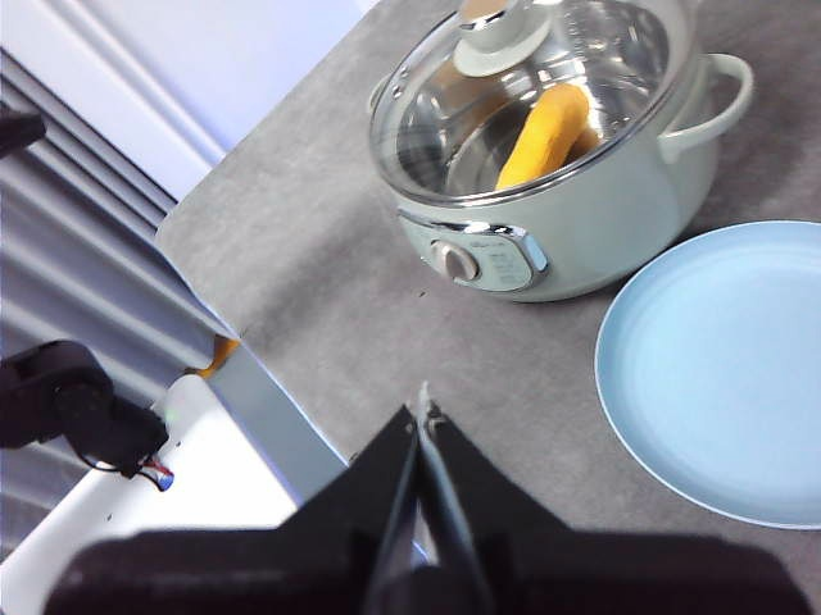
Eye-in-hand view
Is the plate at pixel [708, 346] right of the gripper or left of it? right
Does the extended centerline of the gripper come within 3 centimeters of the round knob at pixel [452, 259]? no
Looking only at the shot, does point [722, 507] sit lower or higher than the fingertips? lower
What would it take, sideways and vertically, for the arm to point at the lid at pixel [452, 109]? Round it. 3 centimeters to the right, then 5 centimeters up
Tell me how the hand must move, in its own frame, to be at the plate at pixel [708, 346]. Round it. 19 centimeters to the right, then 9 centimeters down, then 23 centimeters forward
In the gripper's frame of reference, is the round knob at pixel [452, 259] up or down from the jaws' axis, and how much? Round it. 5 centimeters down
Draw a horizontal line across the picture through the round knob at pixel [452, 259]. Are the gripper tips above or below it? below
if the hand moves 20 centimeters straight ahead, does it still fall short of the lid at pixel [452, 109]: yes
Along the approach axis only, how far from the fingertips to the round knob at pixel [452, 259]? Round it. 28 centimeters
